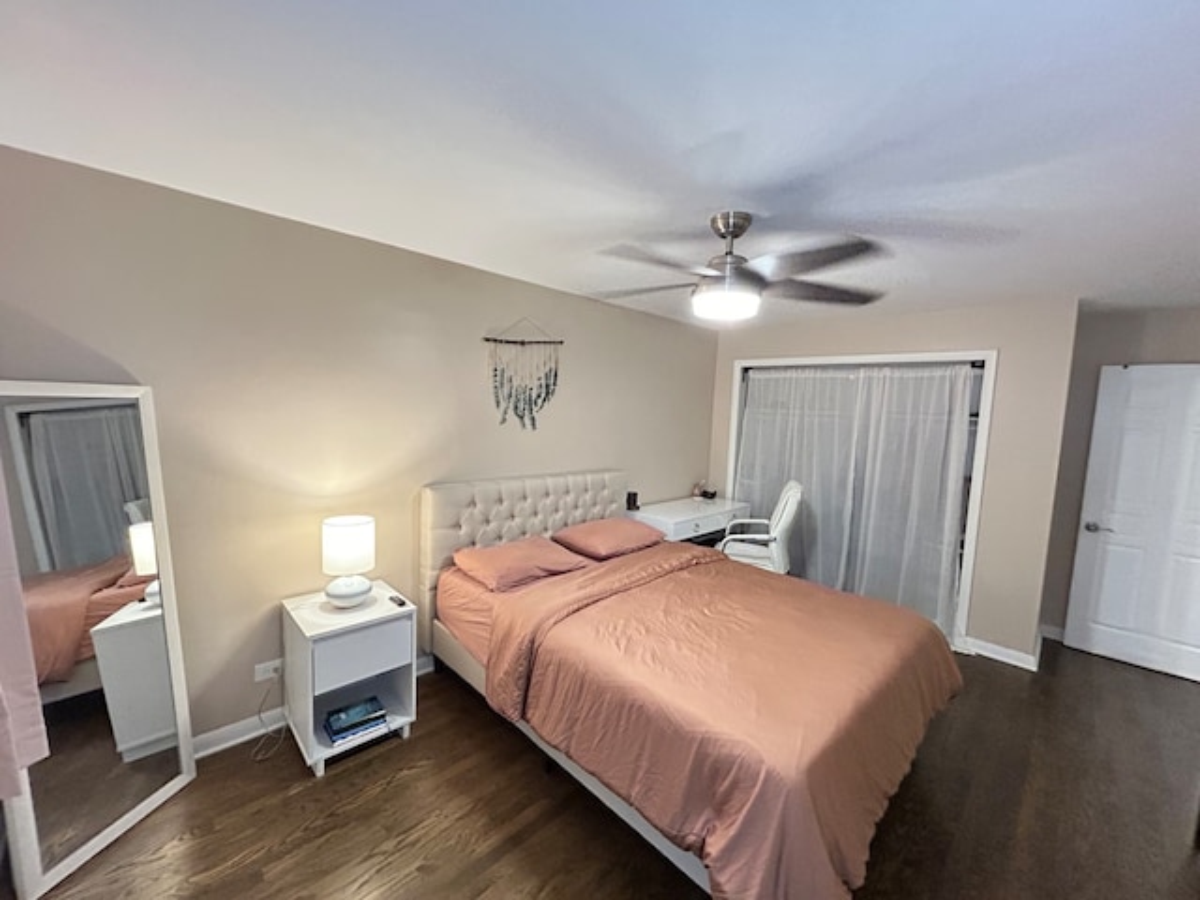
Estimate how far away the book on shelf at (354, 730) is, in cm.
232.8
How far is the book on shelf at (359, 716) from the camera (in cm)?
237.5
